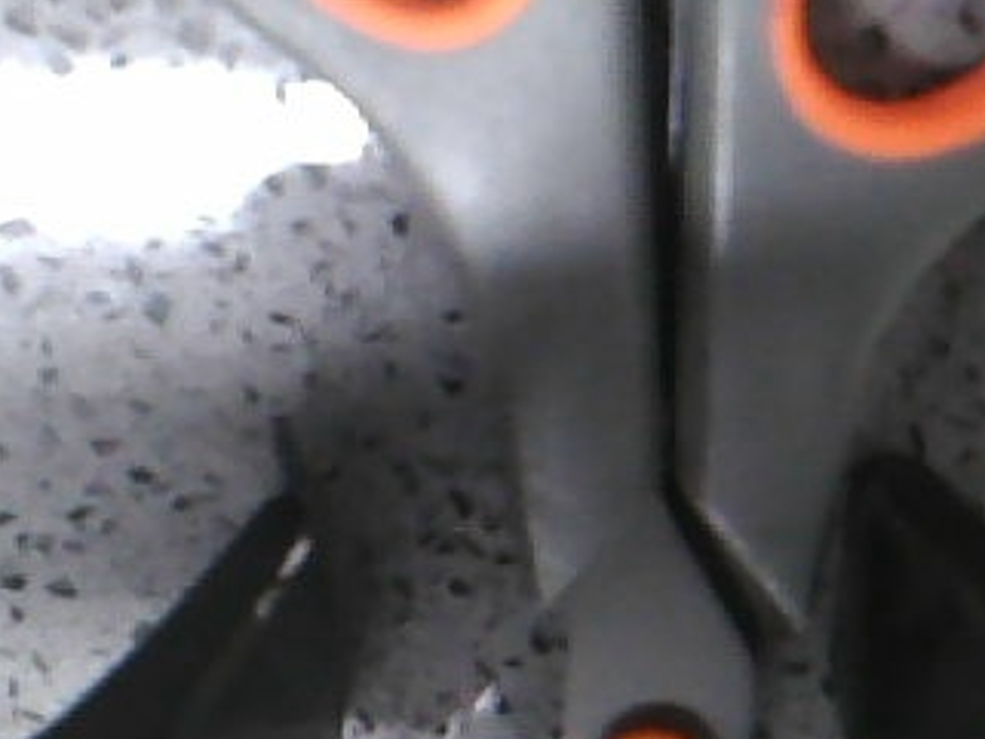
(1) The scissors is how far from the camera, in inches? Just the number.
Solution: 4.4
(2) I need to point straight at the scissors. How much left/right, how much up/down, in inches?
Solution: right 0.3 and up 0.7
